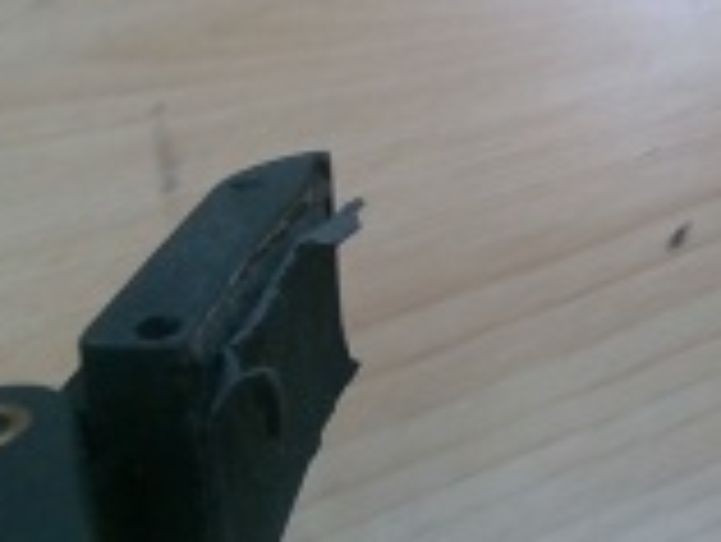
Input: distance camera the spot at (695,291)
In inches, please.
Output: ~7.7in.
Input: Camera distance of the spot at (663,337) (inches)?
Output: ~7.5in.
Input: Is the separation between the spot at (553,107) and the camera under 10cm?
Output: No.
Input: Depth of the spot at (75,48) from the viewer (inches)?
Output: ~10.4in.
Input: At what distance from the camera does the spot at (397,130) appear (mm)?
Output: ~234mm.
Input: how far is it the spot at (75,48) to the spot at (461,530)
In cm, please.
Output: ~16.2cm.
